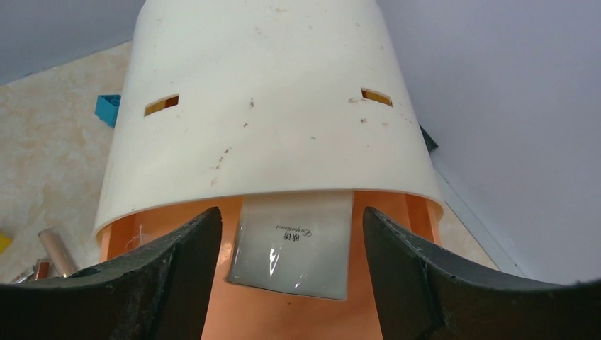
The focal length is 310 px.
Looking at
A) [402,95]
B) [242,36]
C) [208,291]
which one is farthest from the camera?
[402,95]

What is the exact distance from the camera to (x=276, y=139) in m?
0.140

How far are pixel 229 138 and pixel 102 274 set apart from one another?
80mm

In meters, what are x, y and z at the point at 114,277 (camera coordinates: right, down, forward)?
(-0.042, 0.024, 0.068)

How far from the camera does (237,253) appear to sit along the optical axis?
0.147 meters

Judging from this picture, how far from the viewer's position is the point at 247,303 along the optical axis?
18.1 centimetres

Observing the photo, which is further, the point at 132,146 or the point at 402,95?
the point at 402,95

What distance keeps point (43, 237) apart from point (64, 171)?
88 mm

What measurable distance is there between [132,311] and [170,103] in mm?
113

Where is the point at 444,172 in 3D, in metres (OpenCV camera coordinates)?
(0.206, 0.001, 0.438)

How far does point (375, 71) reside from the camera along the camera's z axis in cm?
17.9

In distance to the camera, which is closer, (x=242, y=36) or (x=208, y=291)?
(x=208, y=291)

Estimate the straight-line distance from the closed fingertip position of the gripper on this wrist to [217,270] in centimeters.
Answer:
7.2

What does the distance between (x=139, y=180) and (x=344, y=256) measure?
0.101 metres

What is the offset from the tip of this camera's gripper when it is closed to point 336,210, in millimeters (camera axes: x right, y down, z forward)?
(22, -2, 4)

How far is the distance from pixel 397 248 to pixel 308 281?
56 mm

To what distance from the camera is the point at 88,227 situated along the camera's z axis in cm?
36.3

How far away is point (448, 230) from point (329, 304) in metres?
0.269

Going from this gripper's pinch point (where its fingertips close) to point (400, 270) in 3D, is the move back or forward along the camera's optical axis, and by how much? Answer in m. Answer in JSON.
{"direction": "back", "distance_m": 0.052}

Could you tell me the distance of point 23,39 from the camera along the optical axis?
0.455 m

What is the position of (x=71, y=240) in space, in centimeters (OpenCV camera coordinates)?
(-26.9, 8.0, 35.5)

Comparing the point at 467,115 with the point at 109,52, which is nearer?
the point at 467,115

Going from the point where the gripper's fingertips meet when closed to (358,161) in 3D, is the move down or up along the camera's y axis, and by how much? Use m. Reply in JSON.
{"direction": "up", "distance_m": 0.026}

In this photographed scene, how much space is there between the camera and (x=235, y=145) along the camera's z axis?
0.138 metres

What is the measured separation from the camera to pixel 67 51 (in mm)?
505

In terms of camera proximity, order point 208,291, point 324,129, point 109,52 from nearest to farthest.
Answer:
point 208,291 → point 324,129 → point 109,52

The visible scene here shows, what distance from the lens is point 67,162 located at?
1.287 ft
